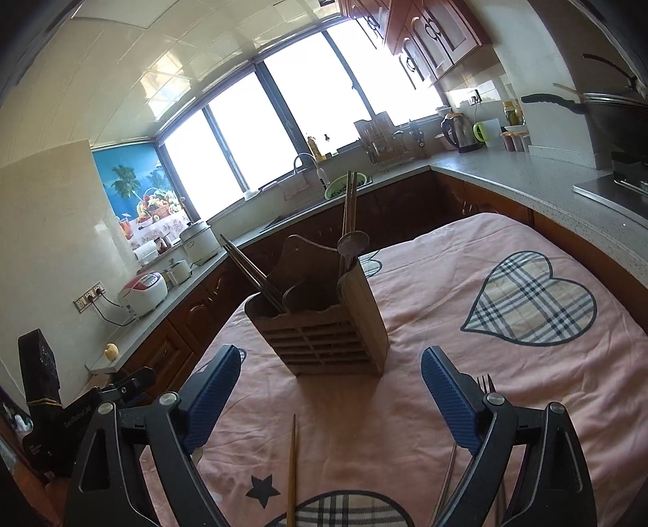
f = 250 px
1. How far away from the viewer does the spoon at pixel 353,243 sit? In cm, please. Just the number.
25.2
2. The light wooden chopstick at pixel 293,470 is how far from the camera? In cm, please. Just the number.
20.2
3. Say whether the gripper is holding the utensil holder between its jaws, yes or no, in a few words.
No, the jaws are empty.
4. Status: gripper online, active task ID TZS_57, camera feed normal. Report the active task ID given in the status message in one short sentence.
The active task ID is TZS_57.
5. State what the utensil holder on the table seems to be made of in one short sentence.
It seems to be made of wood.
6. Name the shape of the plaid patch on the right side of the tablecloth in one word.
Heart
